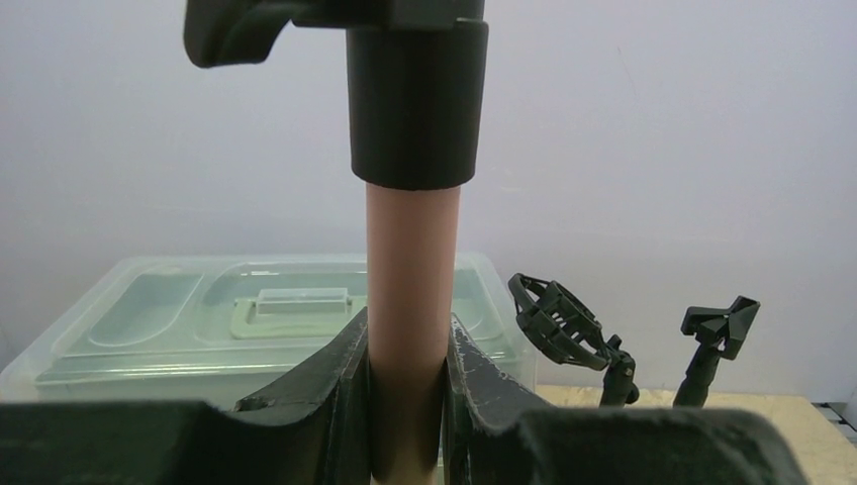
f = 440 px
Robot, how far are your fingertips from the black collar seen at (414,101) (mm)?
88 millimetres
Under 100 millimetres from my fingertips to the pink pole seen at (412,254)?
yes
